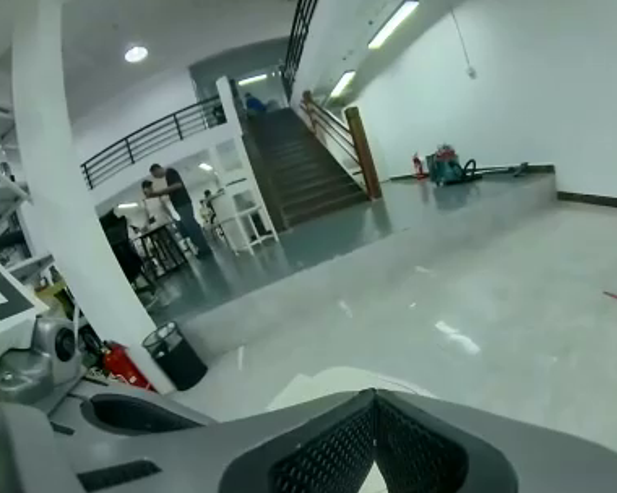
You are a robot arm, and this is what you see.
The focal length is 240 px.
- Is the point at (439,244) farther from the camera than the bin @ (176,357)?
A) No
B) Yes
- B)
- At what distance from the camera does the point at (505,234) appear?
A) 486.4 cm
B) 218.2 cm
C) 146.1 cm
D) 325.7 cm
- C)
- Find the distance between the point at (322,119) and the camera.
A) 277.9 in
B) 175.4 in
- B)
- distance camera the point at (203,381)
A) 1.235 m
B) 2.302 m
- A)
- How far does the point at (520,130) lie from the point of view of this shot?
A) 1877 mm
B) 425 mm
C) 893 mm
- A)
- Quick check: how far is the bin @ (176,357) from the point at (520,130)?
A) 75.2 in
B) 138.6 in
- B)
